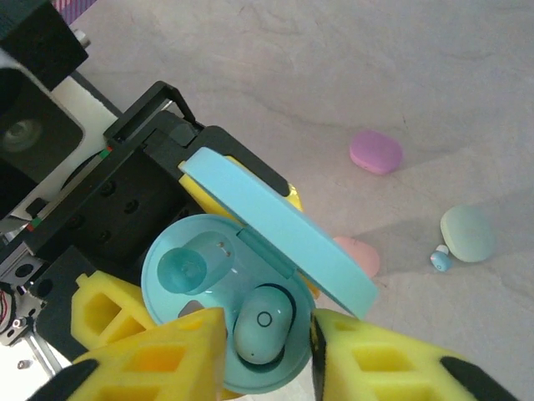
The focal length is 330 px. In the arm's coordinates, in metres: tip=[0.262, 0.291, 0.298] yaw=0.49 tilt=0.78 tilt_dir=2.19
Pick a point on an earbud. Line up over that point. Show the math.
Earbud: at (440, 259)
Where the gripper would land: (268, 325)
Error right in the picture: about 0.149 m
Error up in the picture: about 0.050 m
Picture right, in the arm's axes = (cos(yaw), sin(yaw)) = (cos(0.49), sin(0.49)) = (0.882, 0.471)
Picture up, in the arm's axes = (-sin(yaw), cos(yaw)) = (-0.471, 0.882)
Move = error right * picture right + error up * picture up = 0.149 * (0.882, 0.471) + 0.050 * (-0.471, 0.882) = (0.108, 0.114) m
New position = tip + move = (0.262, 0.291) + (0.108, 0.114) = (0.370, 0.405) m
Length of the move = sqrt(0.108^2 + 0.114^2) = 0.157 m
Lined up before moving (within 0.02 m)? 0.157 >= 0.02, so no
